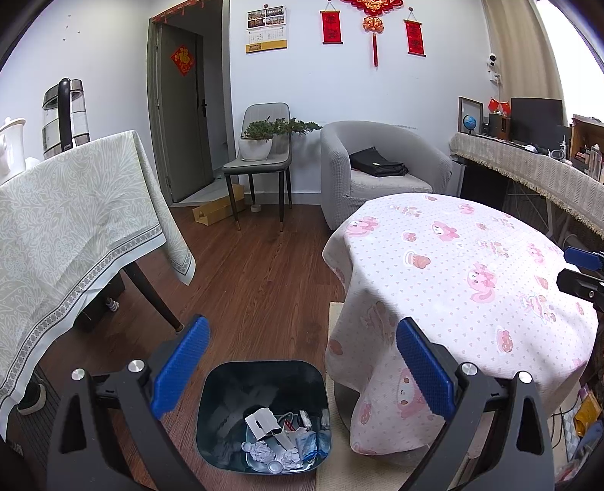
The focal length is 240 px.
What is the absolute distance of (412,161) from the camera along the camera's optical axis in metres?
1.282

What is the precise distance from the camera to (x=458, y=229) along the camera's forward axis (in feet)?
1.102

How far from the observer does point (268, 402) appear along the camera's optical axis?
1.670ft

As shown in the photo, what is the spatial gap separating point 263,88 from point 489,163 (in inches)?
63.98

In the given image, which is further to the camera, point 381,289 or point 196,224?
point 196,224

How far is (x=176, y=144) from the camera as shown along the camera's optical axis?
2.017m

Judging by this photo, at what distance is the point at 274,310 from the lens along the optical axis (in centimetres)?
89.9

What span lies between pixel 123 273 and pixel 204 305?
0.695 m

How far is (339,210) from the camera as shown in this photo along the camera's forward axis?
1182mm

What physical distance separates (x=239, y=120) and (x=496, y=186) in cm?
201.3

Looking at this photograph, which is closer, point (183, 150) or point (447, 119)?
point (447, 119)

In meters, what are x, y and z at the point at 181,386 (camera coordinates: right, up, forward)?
(-0.048, -0.056, 0.072)

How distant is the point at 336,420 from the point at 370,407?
32.0 cm

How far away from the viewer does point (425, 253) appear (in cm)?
27.7

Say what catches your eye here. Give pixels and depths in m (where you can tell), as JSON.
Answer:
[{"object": "grey armchair", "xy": [393, 184], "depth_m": 1.112}, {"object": "kettle", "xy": [66, 116]}, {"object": "round table", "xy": [475, 266], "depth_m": 0.247}, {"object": "side desk", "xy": [533, 166]}, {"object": "green patterned cloth", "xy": [66, 235]}, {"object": "dark bin", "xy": [227, 411], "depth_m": 0.435}]

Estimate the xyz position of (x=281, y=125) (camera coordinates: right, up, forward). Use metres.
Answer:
(-0.130, 0.772, 1.377)

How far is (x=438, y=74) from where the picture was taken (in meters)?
1.179

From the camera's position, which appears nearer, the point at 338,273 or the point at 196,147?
the point at 338,273
